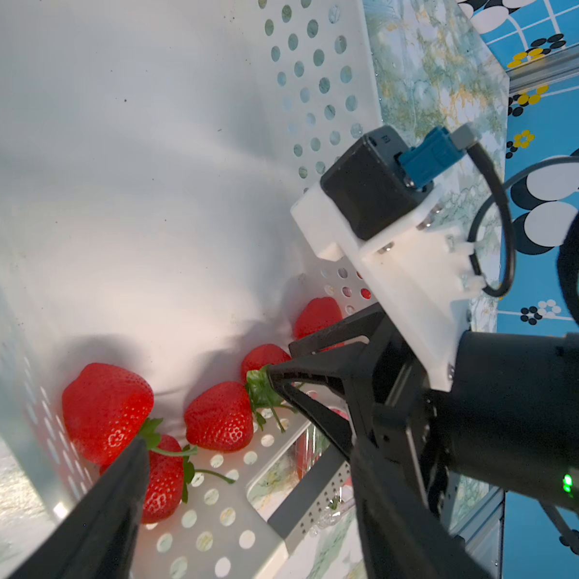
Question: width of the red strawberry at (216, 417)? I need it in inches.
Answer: 1.6 in or so.

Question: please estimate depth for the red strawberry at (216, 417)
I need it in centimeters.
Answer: Approximately 19.3 cm.

